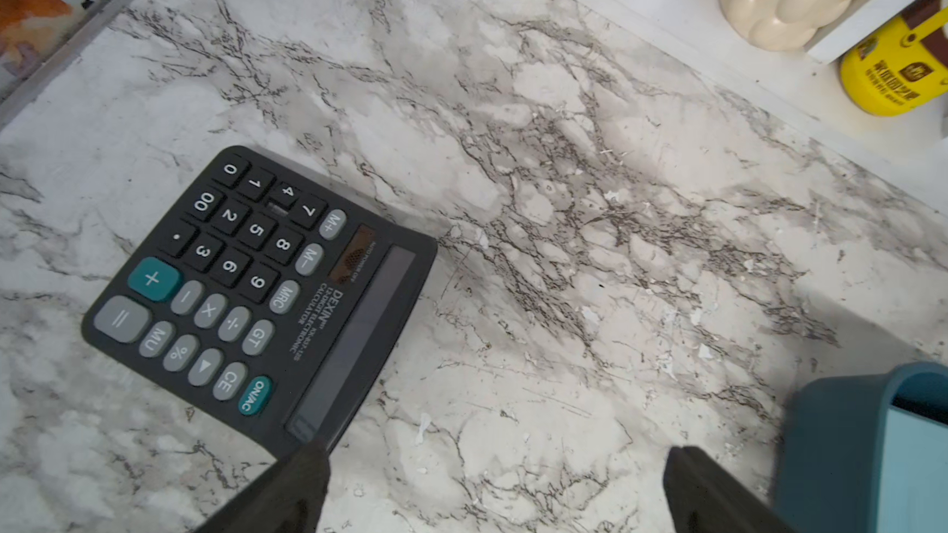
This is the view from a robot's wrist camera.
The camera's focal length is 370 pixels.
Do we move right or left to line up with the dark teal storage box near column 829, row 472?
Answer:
right
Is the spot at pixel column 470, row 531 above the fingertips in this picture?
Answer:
no
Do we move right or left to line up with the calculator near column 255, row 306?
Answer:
left
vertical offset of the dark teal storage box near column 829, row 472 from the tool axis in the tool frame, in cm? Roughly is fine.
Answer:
11 down
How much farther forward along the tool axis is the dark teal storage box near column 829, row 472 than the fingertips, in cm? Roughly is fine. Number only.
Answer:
7
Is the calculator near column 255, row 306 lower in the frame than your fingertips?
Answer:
no
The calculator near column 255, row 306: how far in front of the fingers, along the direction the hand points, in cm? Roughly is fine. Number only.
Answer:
9
